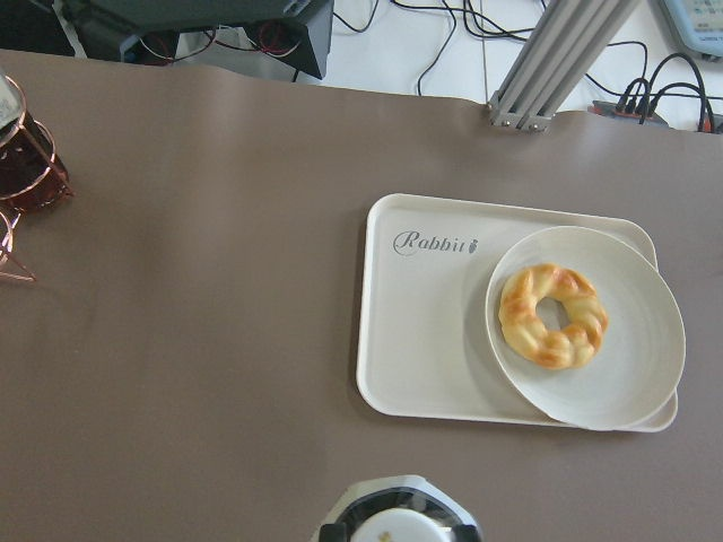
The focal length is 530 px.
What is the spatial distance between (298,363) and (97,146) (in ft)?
0.96

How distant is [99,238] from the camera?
487 millimetres

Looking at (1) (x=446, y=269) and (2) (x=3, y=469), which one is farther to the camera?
(1) (x=446, y=269)

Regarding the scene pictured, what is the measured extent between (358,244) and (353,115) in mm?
153

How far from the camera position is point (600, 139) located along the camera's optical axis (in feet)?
2.01

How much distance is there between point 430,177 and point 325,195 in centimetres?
11.5

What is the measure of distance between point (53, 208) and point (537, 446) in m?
0.50

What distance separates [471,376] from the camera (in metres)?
0.49

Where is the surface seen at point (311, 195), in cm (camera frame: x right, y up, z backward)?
(-5.2, 7.9, -53.3)

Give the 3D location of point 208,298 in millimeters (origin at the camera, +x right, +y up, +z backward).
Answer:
(-141, -23, -481)

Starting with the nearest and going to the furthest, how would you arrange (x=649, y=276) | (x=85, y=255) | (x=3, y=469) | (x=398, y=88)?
(x=3, y=469) < (x=85, y=255) < (x=649, y=276) < (x=398, y=88)

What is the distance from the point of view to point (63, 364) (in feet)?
1.46

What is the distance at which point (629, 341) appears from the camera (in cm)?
51.8

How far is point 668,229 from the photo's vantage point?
0.58 meters

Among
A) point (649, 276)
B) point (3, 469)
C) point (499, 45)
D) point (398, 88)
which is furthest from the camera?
point (499, 45)

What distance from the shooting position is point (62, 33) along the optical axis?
1.909ft

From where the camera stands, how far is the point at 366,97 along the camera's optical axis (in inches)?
23.03

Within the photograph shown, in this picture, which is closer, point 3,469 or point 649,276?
point 3,469

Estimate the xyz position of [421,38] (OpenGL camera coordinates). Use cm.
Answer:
(8.6, 34.0, -75.8)

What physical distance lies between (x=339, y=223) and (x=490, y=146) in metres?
0.20

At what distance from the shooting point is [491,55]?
76.5cm

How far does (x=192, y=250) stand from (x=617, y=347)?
42.2 centimetres
